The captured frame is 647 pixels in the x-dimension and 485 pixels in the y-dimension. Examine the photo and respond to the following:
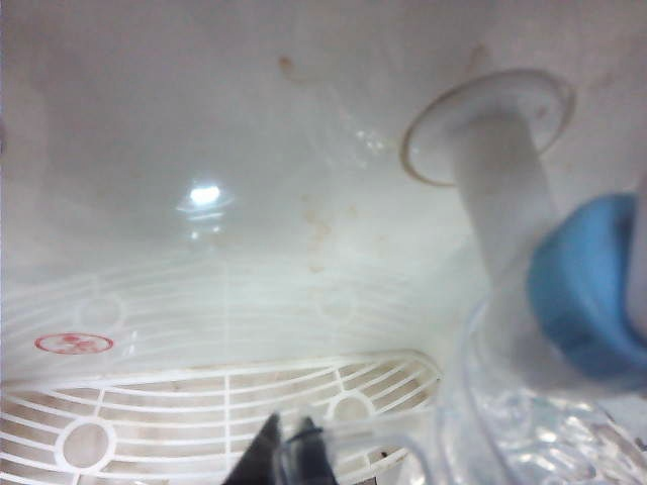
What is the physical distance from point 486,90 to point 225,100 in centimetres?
4.7

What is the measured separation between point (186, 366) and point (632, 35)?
21.0 cm

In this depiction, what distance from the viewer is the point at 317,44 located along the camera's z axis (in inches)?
2.77

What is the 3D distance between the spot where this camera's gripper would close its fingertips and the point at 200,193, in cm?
5.2

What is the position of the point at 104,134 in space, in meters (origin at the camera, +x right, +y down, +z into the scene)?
(-0.039, -0.019, 0.079)

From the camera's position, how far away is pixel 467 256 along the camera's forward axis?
0.15m

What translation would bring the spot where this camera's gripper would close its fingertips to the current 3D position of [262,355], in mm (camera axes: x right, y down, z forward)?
(-24, 16, 126)

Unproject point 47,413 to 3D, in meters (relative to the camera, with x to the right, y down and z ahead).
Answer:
(-0.129, 0.077, 0.209)

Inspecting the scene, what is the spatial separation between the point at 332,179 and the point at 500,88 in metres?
0.04

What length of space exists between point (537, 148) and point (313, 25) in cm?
5.8

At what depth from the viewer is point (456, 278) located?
16.5 cm

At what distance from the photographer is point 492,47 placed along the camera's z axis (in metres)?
0.08

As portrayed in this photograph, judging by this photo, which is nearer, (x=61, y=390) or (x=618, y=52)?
(x=618, y=52)

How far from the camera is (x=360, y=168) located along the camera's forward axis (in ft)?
0.32

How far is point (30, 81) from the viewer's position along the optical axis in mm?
69

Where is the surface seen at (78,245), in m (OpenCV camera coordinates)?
(-0.061, 0.000, 0.110)

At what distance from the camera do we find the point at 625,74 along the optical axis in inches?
3.35

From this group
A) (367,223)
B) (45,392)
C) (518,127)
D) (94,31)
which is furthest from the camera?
(45,392)

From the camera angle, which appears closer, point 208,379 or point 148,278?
point 148,278

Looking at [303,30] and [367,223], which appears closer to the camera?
[303,30]

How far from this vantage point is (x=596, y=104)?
91 mm

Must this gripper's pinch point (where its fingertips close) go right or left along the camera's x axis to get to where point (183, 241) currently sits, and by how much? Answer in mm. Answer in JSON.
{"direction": "left", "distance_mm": 28}

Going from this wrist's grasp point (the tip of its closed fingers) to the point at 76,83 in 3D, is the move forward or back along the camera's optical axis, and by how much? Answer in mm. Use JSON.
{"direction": "back", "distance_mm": 25}

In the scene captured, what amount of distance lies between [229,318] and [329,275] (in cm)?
4.8

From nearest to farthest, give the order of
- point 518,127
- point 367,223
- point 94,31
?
point 94,31 → point 518,127 → point 367,223

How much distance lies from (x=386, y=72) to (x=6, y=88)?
0.195 feet

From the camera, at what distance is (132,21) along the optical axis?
0.06m
